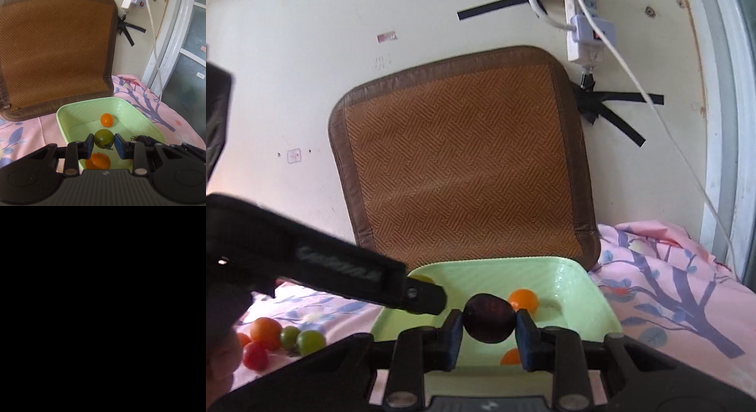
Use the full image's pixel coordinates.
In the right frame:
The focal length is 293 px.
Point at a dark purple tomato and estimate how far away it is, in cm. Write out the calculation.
Pixel: (490, 317)
Edge pixels: (480, 342), (497, 296)
Size in pixels = √((497 - 480)² + (342 - 296)²) = 49 px
Actual size ≈ 2.3 cm
Depth = focal length · actual size / size in pixels = 293 · 2.3 / 49 = 13.8 cm
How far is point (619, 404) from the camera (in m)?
0.051
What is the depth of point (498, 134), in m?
0.395
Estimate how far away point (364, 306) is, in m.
0.335
